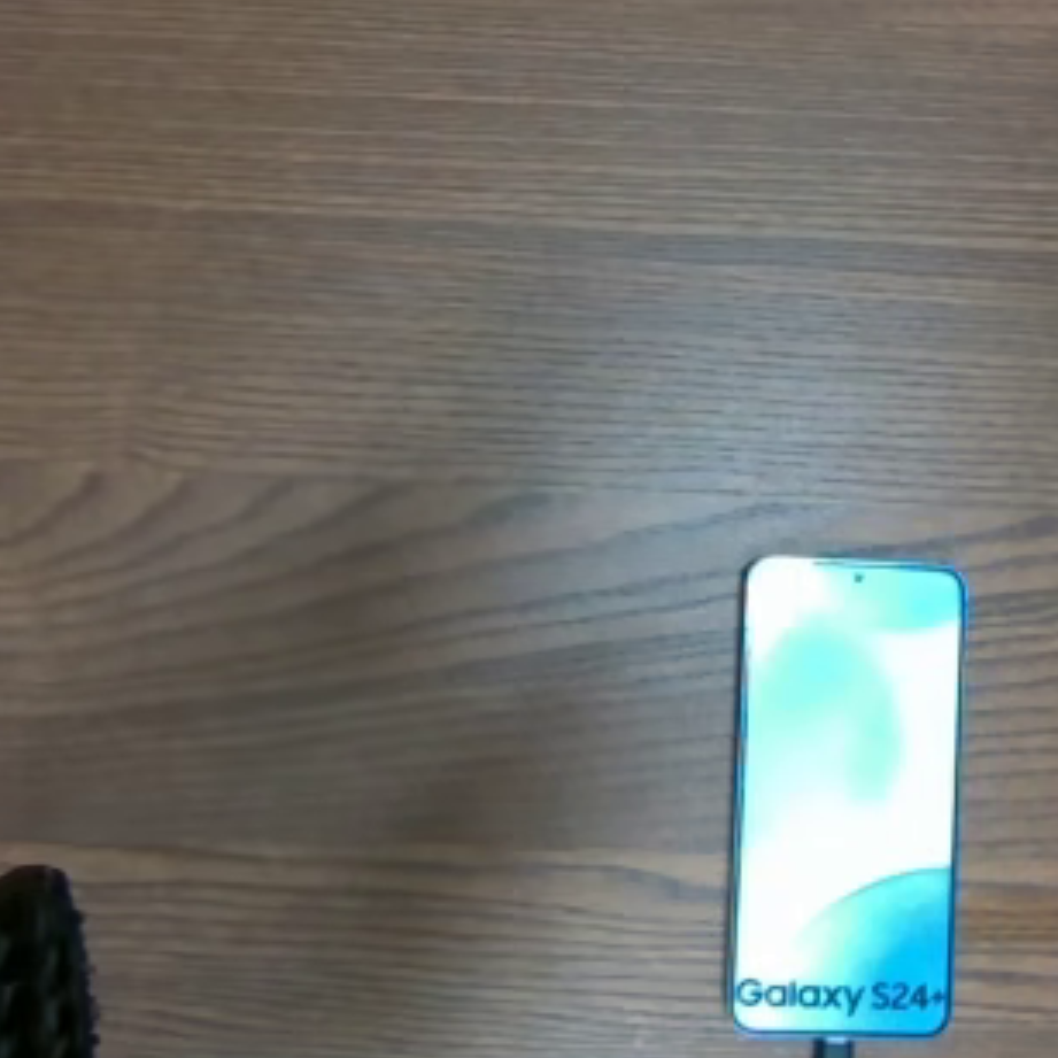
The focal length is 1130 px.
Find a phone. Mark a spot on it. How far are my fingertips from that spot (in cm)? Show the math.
Where the fingertips would meet: at (615, 930), depth ≈ 9.5 cm
Phone: at (849, 797), depth ≈ 37.2 cm
Forward = object depth - fingertip depth = 37.2 - 9.5 = 27.7 cm
Right of the fingertips ≈ 7.5 cm
Down from the fingertips ≈ 5.4 cm
Straight-line distance = √(forward² + right² + down²) = √(27.7² + 7.5² + 5.4²) = 29.2 cm
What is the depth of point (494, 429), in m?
0.38
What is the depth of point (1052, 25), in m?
0.40
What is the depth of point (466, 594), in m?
0.38
